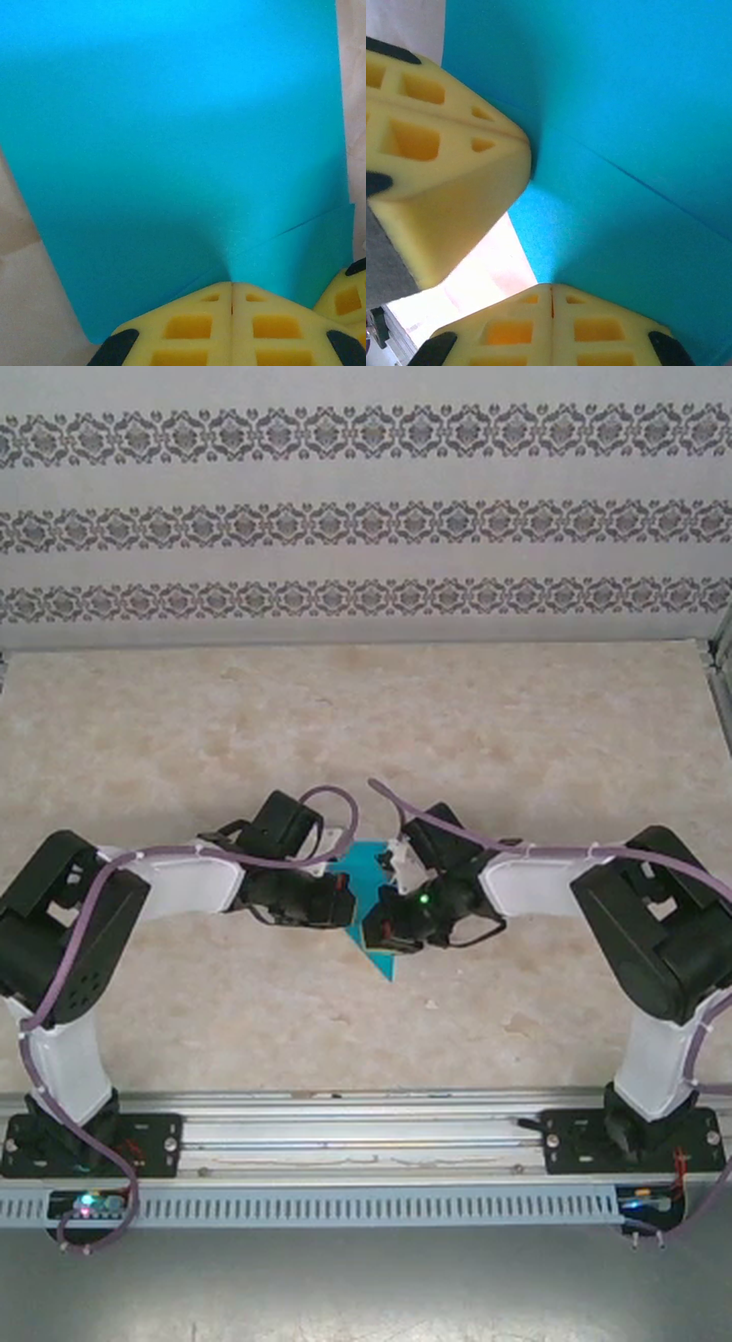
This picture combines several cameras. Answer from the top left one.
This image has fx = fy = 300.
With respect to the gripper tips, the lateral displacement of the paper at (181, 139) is 0.014 m left.
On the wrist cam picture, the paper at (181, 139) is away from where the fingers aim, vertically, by 0.048 m up.
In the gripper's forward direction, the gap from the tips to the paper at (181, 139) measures 0.009 m.
